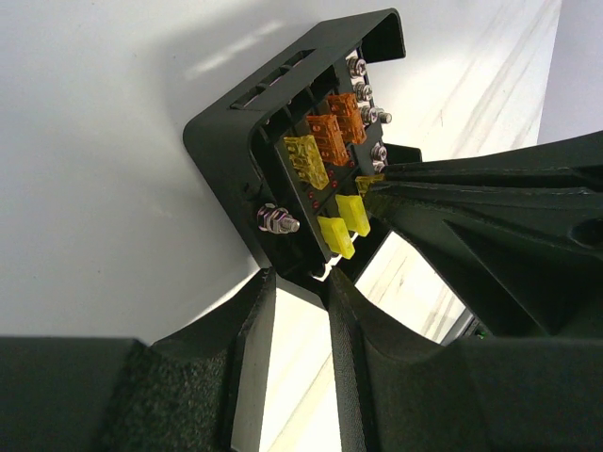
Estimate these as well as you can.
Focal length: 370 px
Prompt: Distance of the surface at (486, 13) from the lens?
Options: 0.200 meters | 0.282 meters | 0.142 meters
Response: 0.282 meters

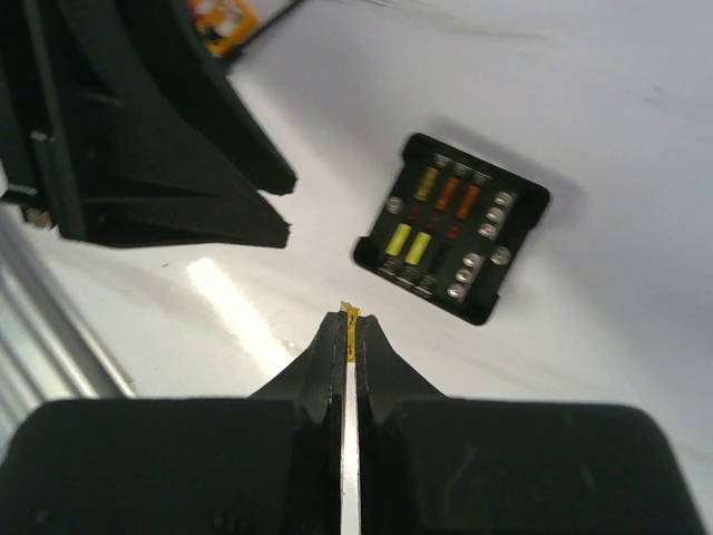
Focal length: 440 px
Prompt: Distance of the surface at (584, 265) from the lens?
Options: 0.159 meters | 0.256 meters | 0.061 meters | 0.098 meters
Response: 0.256 meters

